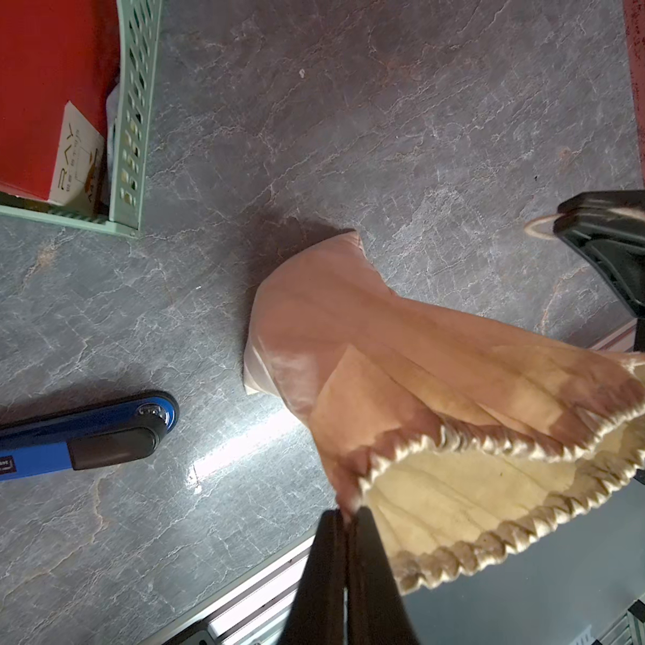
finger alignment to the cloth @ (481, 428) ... 0.04m right, 0.01m up
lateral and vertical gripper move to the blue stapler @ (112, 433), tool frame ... 0.19m left, 0.12m down
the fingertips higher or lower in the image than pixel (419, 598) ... higher
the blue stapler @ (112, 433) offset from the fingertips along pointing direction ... 0.16m
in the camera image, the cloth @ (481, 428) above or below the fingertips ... above
